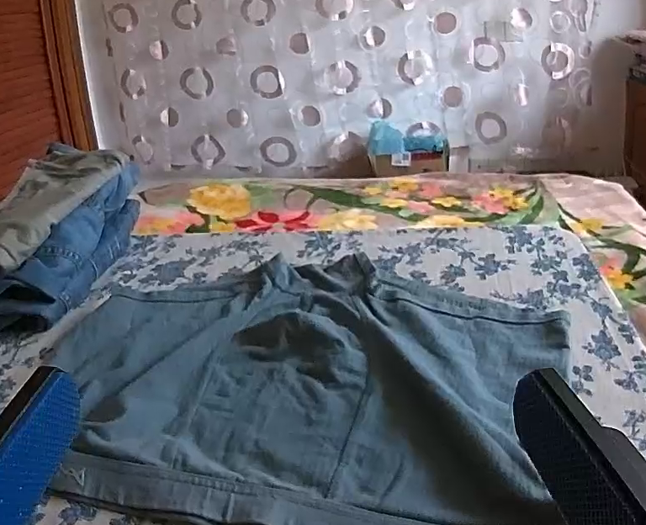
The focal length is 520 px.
Q: How much distance separates the camera from the surface at <82, 326>, in cm? Reply in plain English.
A: Depth: 43 cm.
Q: how far between the surface at <625, 110> and the surface at <82, 326>
Use cm. Reply in plain English.
A: Approximately 232 cm.
Q: The surface at <128, 9> and the surface at <77, 323>: which is further from the camera? Reply in plain English.
A: Probably the surface at <128, 9>.
Q: Estimate the distance between the camera and the surface at <424, 511>. Use cm. Reply in plain English.
A: 24 cm, roughly.
